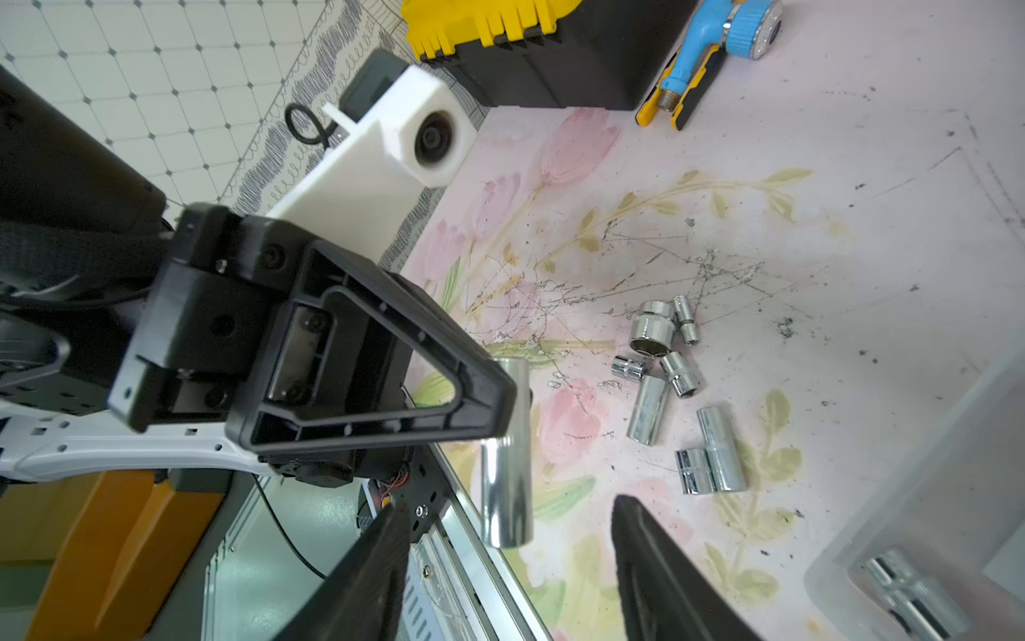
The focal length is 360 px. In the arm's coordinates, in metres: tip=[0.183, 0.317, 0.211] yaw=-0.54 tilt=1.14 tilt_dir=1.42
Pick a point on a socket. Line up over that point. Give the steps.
Socket: at (504, 487)
Going straight down, the gripper lands at: (513, 518)
Offset right in the picture: about -0.001 m
Offset up in the picture: about 0.006 m
Picture right, in the arm's axes = (cos(yaw), sin(yaw)) = (cos(-0.54), sin(-0.54)) = (0.858, -0.514)
Picture up, in the arm's axes = (-sin(yaw), cos(yaw)) = (0.514, 0.858)
Move = offset right * picture right + offset up * picture up = -0.001 * (0.858, -0.514) + 0.006 * (0.514, 0.858) = (0.002, 0.006) m
Goal = tip + move = (0.183, 0.317) + (0.002, 0.006) = (0.185, 0.323) m
Length of the move = sqrt(0.002^2 + 0.006^2) = 0.006 m
Lined up before the move (within 0.02 m)? 0.006 < 0.02, so yes
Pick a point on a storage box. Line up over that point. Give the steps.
Storage box: at (909, 499)
Going straight down, the gripper lands at: (513, 518)
Offset right in the picture: about 0.098 m
Offset up in the picture: about 0.013 m
Picture right, in the arm's axes = (cos(yaw), sin(yaw)) = (cos(-0.54), sin(-0.54)) = (0.858, -0.514)
Picture up, in the arm's axes = (-sin(yaw), cos(yaw)) = (0.514, 0.858)
Move = offset right * picture right + offset up * picture up = 0.098 * (0.858, -0.514) + 0.013 * (0.514, 0.858) = (0.091, -0.039) m
Goal = tip + move = (0.183, 0.317) + (0.091, -0.039) = (0.274, 0.278) m
Length of the move = sqrt(0.091^2 + (-0.039)^2) = 0.099 m
Lined up before the move (within 0.02 m)? 0.099 >= 0.02, so no
